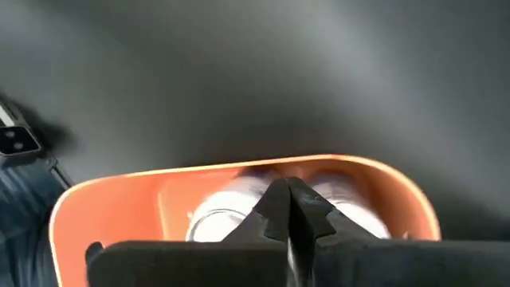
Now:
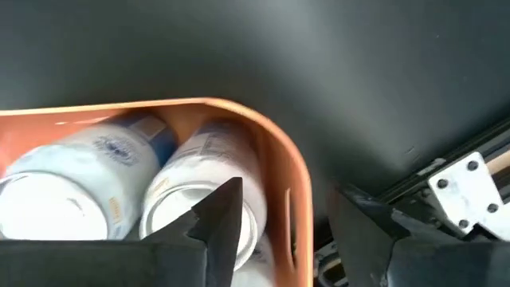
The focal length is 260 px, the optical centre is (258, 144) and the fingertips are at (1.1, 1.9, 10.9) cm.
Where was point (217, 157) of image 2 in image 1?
[349, 201]
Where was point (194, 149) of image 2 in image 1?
[325, 195]
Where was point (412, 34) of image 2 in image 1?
out of view
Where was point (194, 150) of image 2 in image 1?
[328, 195]
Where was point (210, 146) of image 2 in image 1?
[337, 192]
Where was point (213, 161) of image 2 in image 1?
[349, 204]
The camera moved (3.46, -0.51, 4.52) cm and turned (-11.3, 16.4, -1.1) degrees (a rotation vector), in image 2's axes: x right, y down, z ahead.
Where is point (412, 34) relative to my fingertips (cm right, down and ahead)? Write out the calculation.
In image 1: out of view, so can't triangulate
Depth ≈ 21.3 cm
Right of the camera = (x − centre x) × depth / focal length = (412 − 258) × 21.3 / 260 = 12.6 cm
Down from the camera = (y − centre y) × depth / focal length = (34 − 144) × 21.3 / 260 = -9.0 cm
From the fingertips = (right, down, depth) − fingertips = (12.6, -9.0, 21.3) − (1.1, 1.9, 10.9) = (11.5, -10.9, 10.4) cm
Between the fingers? no
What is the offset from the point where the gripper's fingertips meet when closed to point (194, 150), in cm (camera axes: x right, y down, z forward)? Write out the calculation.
In image 1: (328, 195)
Lens distortion: small
Corrected for the turn = (328, 195) rotated by (11.3, -16.4, 1.1) degrees = (251, 142)
Disparity in x = 251 − 194 = 57 px
Pixels from centre = 251 − 258 = -7 px
Depth = (focal length × move right − pixels from centre × move ahead) / disparity = (260 × 3.46 − (-7) × 4.52) / 57 = (899.6 − (-31.64)) / 57 = 931.24 / 57 = 16.3 cm
Right of the camera = (x − centre x) × depth / focal length = (194 − 258) × 16.3 / 260 = -4.0 cm
Down from the camera = (y − centre y) × depth / focal length = (150 − 144) × 16.3 / 260 = 0.4 cm
From the fingertips = (right, down, depth) − fingertips = (-4.0, 0.4, 16.3) − (1.1, 1.9, 10.9) = (-5.1, -1.5, 5.4) cm
Between the fingers? no
